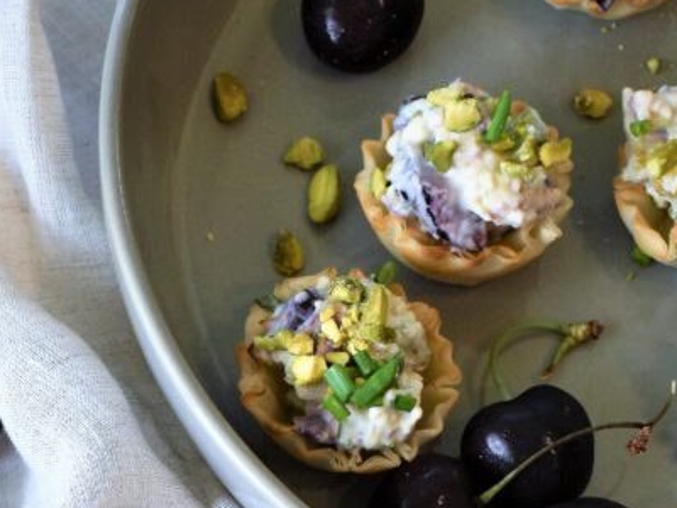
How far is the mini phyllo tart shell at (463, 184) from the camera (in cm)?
49.1
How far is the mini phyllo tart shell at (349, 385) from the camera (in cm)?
48.4
